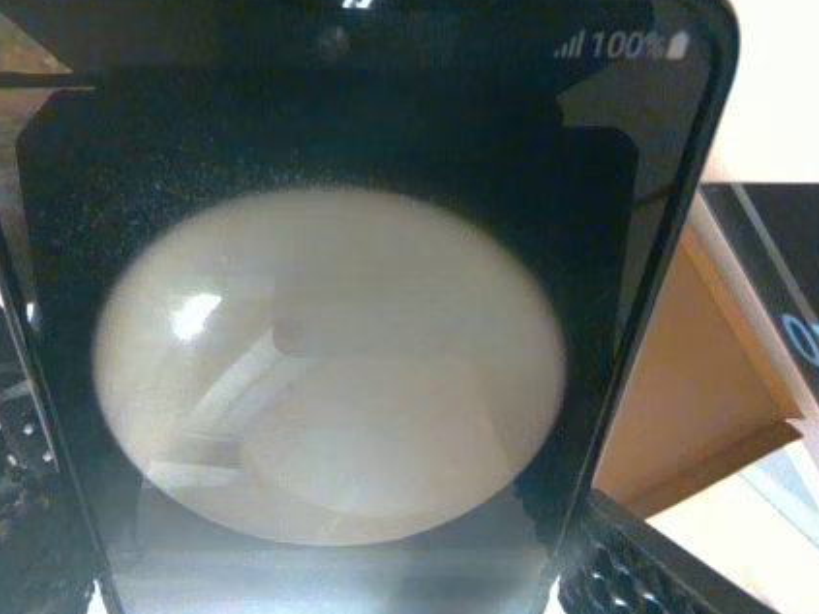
Locate a phone and estimate the distance from the camera (metres). Answer in JSON.
=> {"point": [337, 334], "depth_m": 0.07}
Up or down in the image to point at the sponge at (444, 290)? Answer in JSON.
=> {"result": null}
